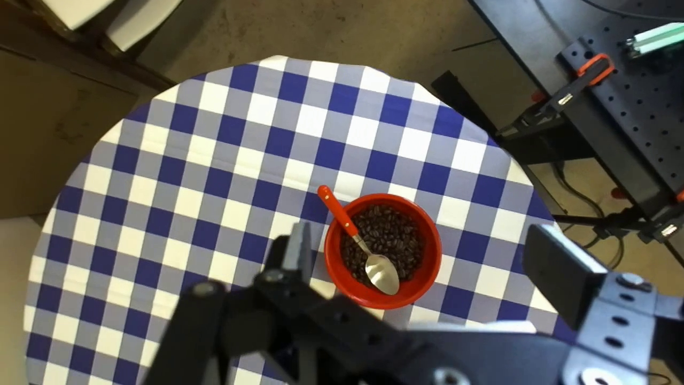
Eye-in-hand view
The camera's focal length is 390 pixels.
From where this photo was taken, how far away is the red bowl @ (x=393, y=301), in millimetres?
566 mm
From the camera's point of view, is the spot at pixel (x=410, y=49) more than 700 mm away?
Yes
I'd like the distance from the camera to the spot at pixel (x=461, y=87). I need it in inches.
50.9 in
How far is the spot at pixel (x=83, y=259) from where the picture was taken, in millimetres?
668 mm
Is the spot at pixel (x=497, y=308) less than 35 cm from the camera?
No
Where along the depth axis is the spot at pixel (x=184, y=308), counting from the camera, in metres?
0.098 m
